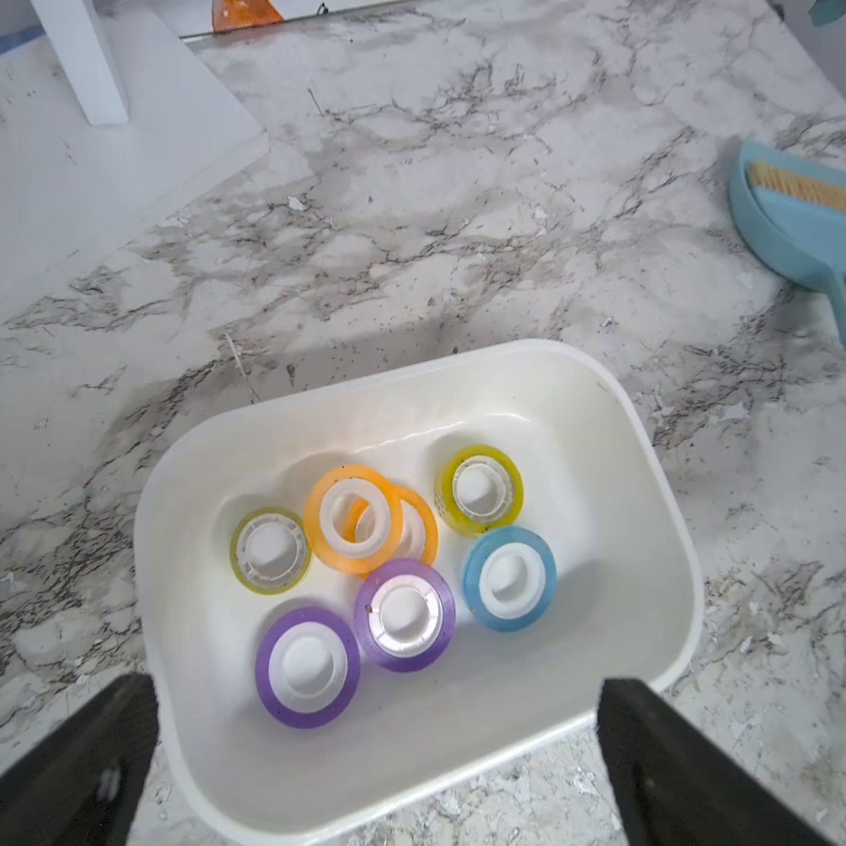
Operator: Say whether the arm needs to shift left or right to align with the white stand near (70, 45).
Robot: left
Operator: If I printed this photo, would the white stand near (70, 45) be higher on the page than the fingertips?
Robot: yes
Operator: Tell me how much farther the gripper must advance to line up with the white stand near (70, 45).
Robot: 0.254 m
